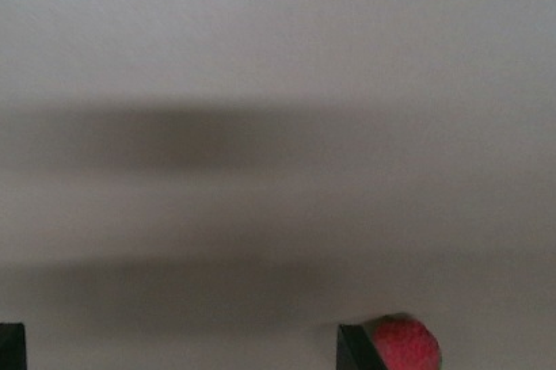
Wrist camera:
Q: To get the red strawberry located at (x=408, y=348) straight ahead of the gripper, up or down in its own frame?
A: Down
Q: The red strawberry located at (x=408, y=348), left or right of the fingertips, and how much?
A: Right: 9.8 cm
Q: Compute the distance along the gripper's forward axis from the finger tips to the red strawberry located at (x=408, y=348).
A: 7.1 cm
